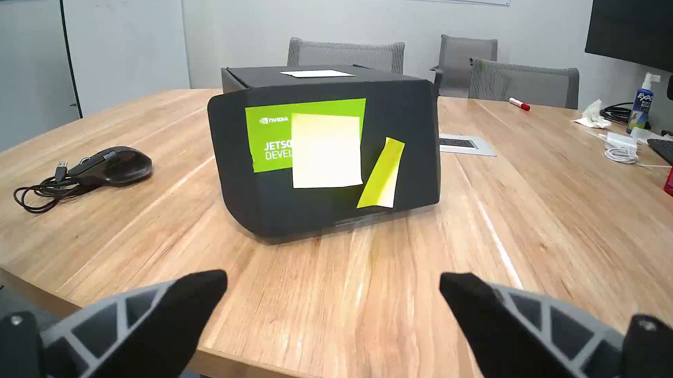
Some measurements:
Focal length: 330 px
Prompt: In image terms, which way, left or right, should the gripper shift to go from the yellow sticky note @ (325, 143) over to the black mouse?
Response: left

Prompt: Asked to hand over the right-hand one of the two as seen in the picture, which would you give, the yellow sticky note or the black mouse?
Response: the yellow sticky note

